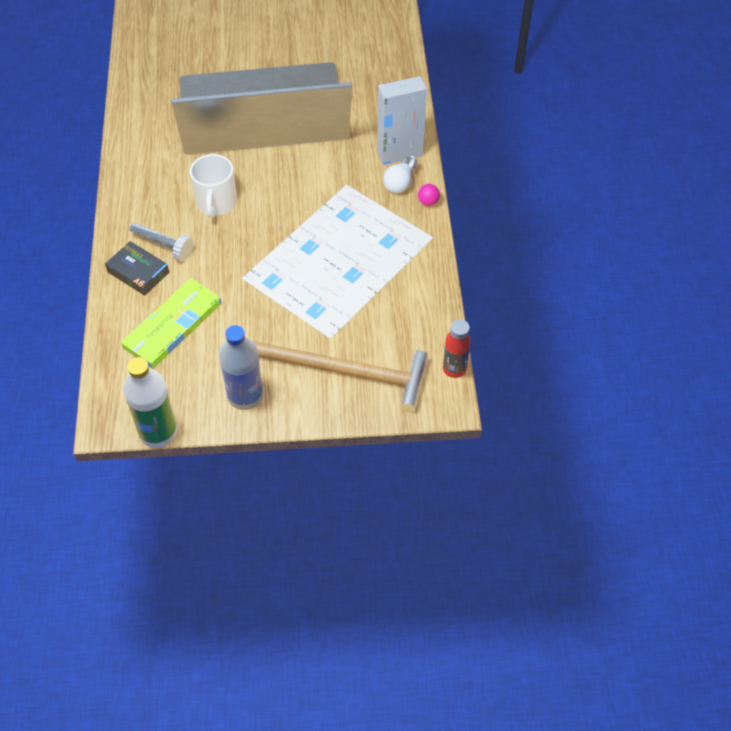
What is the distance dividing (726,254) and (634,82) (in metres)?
0.724

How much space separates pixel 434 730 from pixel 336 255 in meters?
1.057

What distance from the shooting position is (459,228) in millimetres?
3089

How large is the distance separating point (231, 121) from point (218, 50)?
0.357 metres

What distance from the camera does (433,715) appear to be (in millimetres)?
2321

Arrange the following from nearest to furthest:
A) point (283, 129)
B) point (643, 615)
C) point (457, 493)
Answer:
point (283, 129) < point (643, 615) < point (457, 493)

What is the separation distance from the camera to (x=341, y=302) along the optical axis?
6.304 feet

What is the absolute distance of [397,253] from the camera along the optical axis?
198.5 cm

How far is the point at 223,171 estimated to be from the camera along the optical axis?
2.039 metres

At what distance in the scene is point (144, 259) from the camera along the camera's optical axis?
1940 millimetres

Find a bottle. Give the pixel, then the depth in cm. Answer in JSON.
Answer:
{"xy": [149, 405], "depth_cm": 164.8}

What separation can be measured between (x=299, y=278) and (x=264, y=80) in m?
0.518

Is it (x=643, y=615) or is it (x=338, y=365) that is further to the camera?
(x=643, y=615)

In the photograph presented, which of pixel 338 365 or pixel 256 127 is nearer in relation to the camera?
pixel 338 365

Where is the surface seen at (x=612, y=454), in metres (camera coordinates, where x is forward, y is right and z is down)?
(2.680, 0.618, 0.222)

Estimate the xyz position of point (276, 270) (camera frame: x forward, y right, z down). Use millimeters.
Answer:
(1962, -162, -174)

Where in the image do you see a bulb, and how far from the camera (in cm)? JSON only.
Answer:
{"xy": [400, 175], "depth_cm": 202.7}

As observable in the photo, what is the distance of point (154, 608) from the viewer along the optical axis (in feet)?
8.045

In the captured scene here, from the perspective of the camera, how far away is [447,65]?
3.474 metres
